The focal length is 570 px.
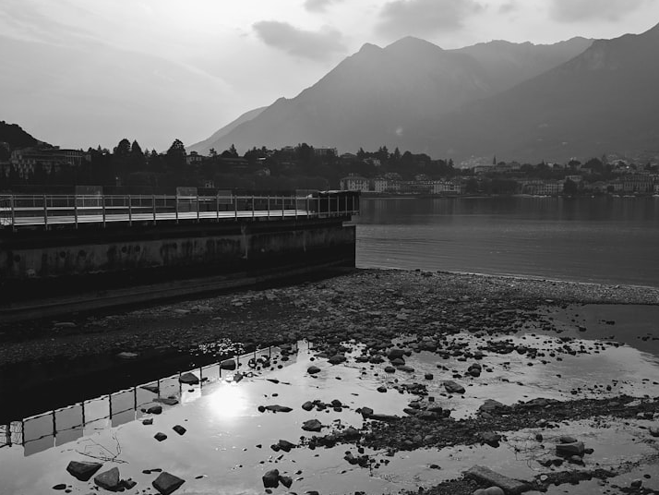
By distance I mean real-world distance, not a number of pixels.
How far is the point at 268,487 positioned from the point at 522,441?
21.6 ft

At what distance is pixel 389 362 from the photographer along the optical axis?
21129 mm

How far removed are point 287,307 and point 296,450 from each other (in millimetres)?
18669

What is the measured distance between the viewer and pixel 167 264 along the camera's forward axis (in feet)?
113

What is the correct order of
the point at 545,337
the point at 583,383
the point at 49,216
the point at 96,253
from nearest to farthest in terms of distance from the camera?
the point at 583,383 < the point at 545,337 < the point at 96,253 < the point at 49,216

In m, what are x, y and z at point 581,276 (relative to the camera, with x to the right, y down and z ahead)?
(20.91, 2.47, 47.45)

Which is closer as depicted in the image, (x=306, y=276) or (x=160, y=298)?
(x=160, y=298)

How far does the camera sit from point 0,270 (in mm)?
27094

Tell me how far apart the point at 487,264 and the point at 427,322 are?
95.5 feet

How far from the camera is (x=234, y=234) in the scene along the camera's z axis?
39045mm

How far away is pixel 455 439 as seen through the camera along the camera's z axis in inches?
558

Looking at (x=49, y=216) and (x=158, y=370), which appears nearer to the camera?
(x=158, y=370)

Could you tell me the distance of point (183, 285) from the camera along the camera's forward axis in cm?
3505

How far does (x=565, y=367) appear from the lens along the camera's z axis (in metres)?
21.3

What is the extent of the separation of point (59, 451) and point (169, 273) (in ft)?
69.4

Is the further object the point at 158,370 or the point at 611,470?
the point at 158,370

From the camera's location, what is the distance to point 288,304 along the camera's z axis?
1298 inches

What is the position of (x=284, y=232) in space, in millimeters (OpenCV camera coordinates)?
(-3448, -1118, 43895)

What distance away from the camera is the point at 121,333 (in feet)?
82.2

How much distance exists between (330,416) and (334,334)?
9741 millimetres

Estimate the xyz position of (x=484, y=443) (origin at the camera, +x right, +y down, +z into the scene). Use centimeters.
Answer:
(384, 489, 1398)

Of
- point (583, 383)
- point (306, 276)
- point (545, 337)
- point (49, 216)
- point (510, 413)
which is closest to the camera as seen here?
point (510, 413)

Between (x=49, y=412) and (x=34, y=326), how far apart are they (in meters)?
11.0
